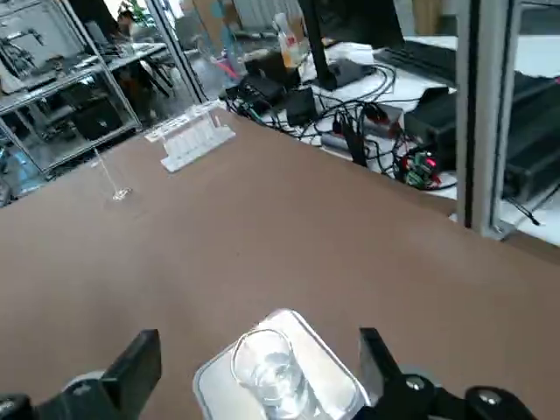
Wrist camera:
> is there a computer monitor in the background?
yes, there is
> Which sits further from the lens, the point at (328, 362) or pixel (300, 238)?
pixel (300, 238)
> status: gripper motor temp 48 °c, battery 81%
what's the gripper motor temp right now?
the gripper motor is at 48 °c.
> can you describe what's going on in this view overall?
a brown work surface fills most of the view, with two black gripper parts reaching in at the bottom and some clear and white items on the surface. behind it there's a cluttered lab-like space with metal frames, tangled black cables and electronics on a white desk.
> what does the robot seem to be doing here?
it looks like it's handling or lining up with a clear container near the gripper, though the exact task isn't certain.
